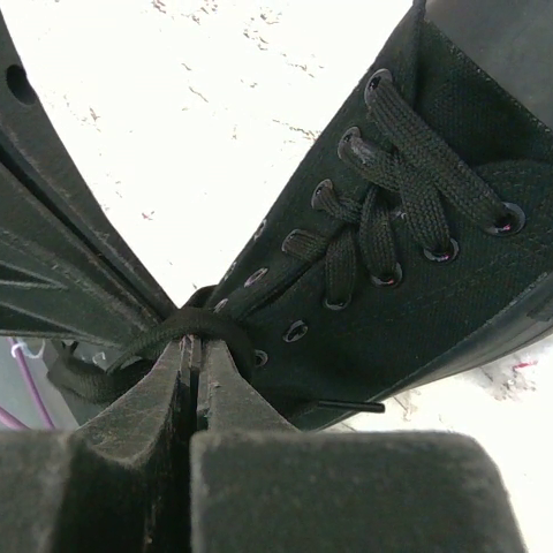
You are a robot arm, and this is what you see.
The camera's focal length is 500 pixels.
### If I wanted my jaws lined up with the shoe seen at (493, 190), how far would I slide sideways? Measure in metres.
Right: 0.068 metres

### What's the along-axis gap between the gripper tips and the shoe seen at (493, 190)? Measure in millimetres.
8 millimetres

